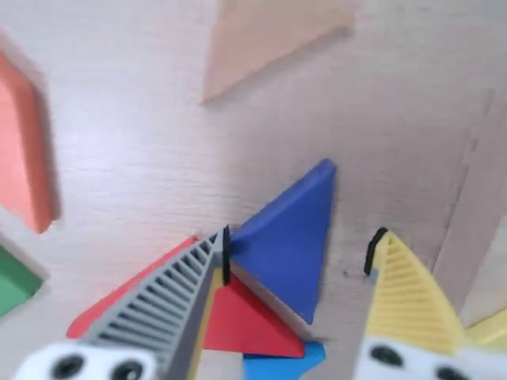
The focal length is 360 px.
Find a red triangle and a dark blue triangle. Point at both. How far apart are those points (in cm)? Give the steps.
Red triangle: at (243, 326), depth: about 13.6 cm
Dark blue triangle: at (279, 245), depth: about 11.9 cm
Offset across the image: about 3.5 cm
Depth offset = 13.6 - 11.9 = 1.7 cm
Total distance = sqrt(offset across the image^2 + depth offset^2) = sqrt(3.5^2 + 1.7^2) = 3.9 cm
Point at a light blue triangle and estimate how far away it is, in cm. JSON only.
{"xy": [259, 367], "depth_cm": 14.9}
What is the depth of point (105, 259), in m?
0.133
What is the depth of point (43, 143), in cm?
11.2
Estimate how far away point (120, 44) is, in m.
0.100
